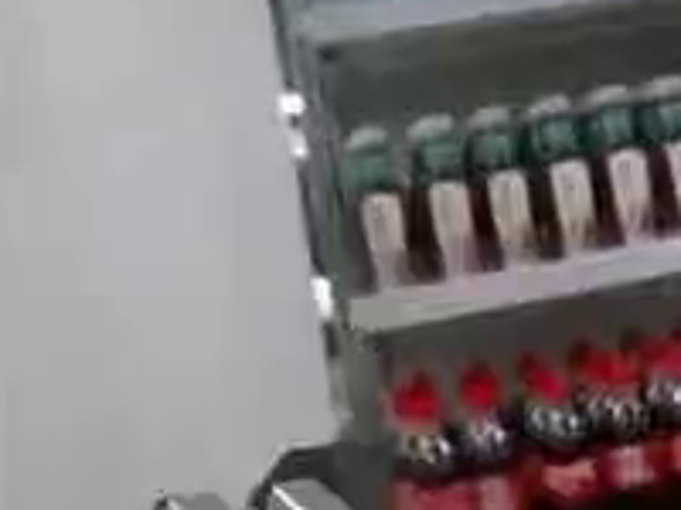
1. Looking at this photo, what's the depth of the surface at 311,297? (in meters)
The camera is 1.810 meters from the surface at 311,297.
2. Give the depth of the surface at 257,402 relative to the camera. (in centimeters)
Estimated at 180.8 centimeters.
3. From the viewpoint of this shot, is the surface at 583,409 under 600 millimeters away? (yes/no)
no
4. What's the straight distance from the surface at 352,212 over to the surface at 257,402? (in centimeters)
Straight line: 58.6 centimeters.
